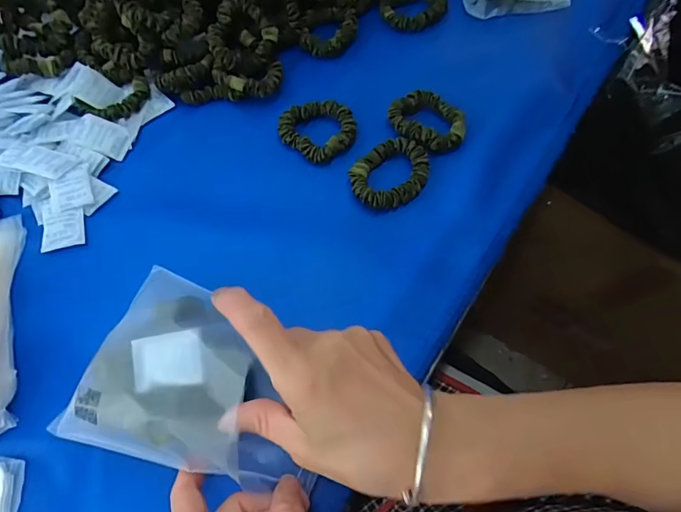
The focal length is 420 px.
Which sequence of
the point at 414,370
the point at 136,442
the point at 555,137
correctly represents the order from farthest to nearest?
1. the point at 555,137
2. the point at 414,370
3. the point at 136,442

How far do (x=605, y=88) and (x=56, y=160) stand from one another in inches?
20.22

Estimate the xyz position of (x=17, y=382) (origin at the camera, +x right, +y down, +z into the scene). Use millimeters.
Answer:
(-229, 89, 299)

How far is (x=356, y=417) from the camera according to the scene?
0.198 meters

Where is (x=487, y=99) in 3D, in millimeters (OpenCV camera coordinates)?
(142, -152, 408)

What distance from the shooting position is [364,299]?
33.4cm

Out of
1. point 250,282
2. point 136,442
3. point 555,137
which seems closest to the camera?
point 136,442

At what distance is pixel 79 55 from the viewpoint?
1.398 feet

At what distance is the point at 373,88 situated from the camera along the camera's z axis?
42.4cm

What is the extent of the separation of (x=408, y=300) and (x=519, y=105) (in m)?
0.224

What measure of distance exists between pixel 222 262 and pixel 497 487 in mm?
254

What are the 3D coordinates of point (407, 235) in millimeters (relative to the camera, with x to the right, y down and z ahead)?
(55, -17, 346)

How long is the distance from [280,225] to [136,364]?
0.162m

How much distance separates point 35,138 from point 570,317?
82.3 centimetres

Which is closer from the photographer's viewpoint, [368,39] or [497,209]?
[497,209]

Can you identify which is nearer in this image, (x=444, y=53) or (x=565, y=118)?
(x=565, y=118)

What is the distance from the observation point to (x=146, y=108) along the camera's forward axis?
0.408m

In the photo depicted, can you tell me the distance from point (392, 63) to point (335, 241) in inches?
8.33

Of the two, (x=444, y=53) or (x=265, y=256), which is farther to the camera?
(x=444, y=53)

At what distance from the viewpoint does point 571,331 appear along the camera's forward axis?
2.644 feet

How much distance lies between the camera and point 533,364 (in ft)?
3.339

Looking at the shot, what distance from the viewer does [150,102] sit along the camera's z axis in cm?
41.1

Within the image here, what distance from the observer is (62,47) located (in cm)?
41.4
